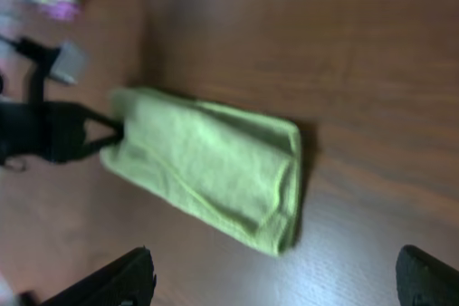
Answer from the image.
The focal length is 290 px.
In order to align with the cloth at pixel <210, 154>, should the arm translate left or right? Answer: left
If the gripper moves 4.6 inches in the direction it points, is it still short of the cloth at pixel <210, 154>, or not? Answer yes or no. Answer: Yes
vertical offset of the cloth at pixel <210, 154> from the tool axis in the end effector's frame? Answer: Down 1.8 inches
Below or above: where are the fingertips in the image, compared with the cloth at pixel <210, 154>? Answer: Below
